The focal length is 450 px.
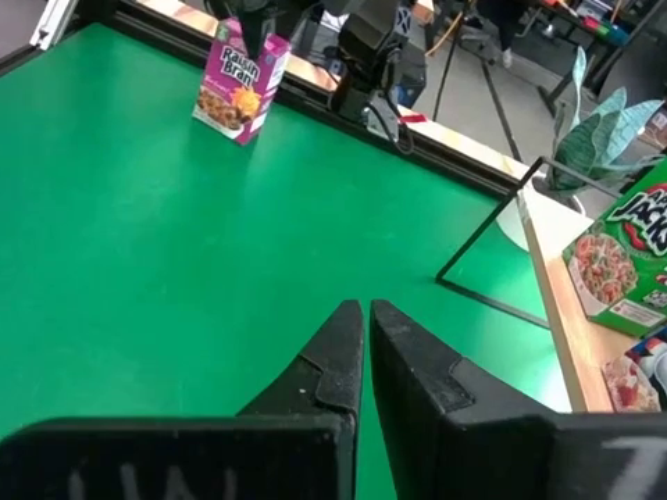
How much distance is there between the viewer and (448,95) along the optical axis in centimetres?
300.2

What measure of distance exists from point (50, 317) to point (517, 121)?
334.4 cm

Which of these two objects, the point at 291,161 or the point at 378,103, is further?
the point at 378,103

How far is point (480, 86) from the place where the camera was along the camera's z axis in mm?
3393

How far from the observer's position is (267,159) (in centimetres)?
54.8

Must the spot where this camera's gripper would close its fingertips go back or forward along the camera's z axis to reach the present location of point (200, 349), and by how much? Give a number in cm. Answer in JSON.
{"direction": "forward", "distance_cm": 23.7}

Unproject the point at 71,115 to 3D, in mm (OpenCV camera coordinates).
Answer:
(-270, -138, 462)

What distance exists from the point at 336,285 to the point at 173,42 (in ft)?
1.407

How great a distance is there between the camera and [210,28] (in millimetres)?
710

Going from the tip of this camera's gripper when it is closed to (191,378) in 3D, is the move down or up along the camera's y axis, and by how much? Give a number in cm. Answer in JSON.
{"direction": "down", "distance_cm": 7.5}

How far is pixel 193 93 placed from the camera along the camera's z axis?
1.905 ft

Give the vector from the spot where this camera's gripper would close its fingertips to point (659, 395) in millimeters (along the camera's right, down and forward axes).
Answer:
(164, 59, 131)

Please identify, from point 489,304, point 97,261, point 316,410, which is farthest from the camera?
point 489,304

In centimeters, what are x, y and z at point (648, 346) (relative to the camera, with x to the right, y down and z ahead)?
(18.0, 5.5, 25.8)

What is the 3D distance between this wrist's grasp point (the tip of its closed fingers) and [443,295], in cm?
41.6

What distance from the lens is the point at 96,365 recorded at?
307mm

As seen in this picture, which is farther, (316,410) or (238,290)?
(238,290)

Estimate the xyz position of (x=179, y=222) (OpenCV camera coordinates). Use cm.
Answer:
(-14.4, -2.5, 42.3)

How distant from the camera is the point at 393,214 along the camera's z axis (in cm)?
57.6

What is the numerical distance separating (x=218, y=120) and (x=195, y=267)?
21.5 cm

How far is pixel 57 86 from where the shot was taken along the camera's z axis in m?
0.485

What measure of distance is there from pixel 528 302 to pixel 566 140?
20.7 cm

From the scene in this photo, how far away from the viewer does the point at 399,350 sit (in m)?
0.077

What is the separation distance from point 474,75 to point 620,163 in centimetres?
326.9

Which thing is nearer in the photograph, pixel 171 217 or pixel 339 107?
pixel 171 217

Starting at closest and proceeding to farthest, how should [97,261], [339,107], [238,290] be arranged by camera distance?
[97,261] → [238,290] → [339,107]

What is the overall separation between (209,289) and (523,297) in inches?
15.25
